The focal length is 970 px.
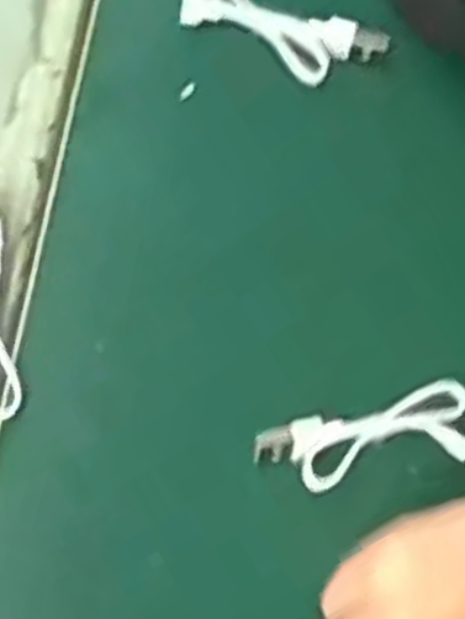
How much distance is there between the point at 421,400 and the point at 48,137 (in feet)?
0.520

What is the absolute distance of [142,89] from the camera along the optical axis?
0.356 metres

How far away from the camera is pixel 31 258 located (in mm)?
336

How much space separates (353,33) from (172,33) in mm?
64

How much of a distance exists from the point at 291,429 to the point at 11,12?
0.179 metres

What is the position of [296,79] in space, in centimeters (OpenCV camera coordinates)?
(2.3, -8.1, 35.9)

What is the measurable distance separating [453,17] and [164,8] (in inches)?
3.99

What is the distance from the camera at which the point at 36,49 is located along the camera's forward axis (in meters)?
0.354

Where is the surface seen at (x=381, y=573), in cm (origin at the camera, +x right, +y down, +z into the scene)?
(4.3, 7.5, 27.0)

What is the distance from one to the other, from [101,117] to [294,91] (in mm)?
70

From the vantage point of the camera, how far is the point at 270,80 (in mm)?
360

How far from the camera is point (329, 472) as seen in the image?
0.308 meters

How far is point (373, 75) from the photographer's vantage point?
1.193 ft

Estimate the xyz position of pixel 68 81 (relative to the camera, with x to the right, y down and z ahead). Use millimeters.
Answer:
(-59, -80, 354)

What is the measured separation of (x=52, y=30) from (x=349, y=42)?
10.6 cm

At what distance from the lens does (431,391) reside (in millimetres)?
324

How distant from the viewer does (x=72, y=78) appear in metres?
0.355

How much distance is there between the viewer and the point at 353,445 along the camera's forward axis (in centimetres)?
31.4
